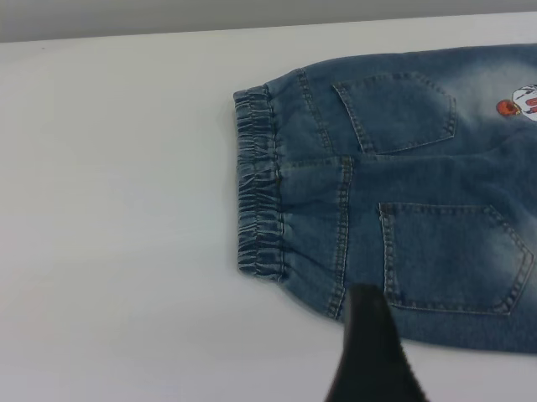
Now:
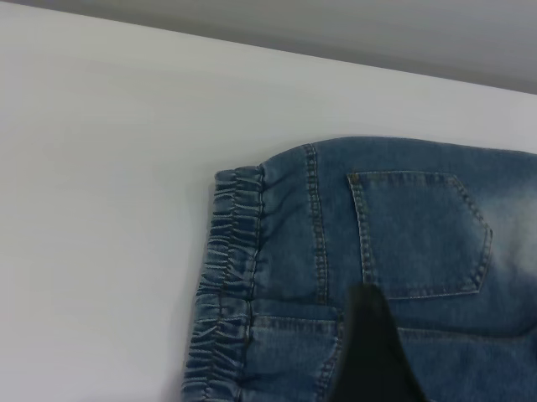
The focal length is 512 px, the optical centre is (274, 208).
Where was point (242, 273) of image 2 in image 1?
[266, 149]
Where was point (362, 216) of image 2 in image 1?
[349, 105]
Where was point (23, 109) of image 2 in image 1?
[91, 92]
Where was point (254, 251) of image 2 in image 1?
[272, 135]
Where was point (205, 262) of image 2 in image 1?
[238, 149]
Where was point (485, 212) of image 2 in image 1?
[446, 88]
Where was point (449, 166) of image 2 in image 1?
[410, 66]
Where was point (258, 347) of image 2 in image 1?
[287, 182]
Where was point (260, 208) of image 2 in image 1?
[270, 110]
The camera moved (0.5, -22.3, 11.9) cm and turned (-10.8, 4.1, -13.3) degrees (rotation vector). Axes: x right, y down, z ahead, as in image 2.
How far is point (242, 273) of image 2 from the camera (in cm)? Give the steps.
Same point in image 1: (266, 149)
Lens distortion: small
Corrected for the turn = (266, 149) rotated by (10.8, -4.1, 13.3) degrees = (254, 44)
Shift in y = 44 - 273 = -229 px
Pixels from centre = 44 - 208 = -164 px
Depth = (focal length * move down - pixels from centre * move ahead) / shift = (512 * (-22.3) - (-164) * 11.9) / (-229) = (-11417.6 - (-1951.6)) / (-229) = -9466 / (-229) = 41.3 cm
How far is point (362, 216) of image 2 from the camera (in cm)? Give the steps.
Same point in image 1: (349, 105)
Lens distortion: small
Corrected for the turn = (349, 105) rotated by (10.8, -4.1, 13.3) degrees = (349, 19)
Shift in y = 19 - 216 = -197 px
Pixels from centre = 19 - 208 = -189 px
Depth = (focal length * move down - pixels from centre * move ahead) / shift = (512 * (-22.3) - (-189) * 11.9) / (-197) = (-11417.6 - (-2249.1)) / (-197) = -9168.5 / (-197) = 46.5 cm
